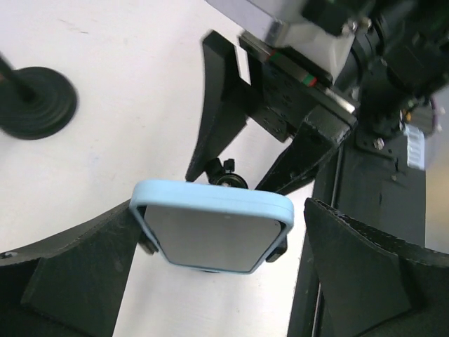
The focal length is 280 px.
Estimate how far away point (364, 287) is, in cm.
8.5
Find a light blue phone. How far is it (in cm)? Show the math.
Position in the image: (205, 227)
Edge pixels: (137, 218), (284, 237)
Size in the image = sqrt((284 - 137)^2 + (237 - 218)^2) = 148 px
Real size: about 7.2 cm
Distance from the camera = focal length * real size / size in the image = 280 * 7.2 / 148 = 13.6 cm
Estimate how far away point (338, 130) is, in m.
0.136
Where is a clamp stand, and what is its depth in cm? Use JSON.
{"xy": [38, 97], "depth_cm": 37.4}
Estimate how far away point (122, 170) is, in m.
0.370
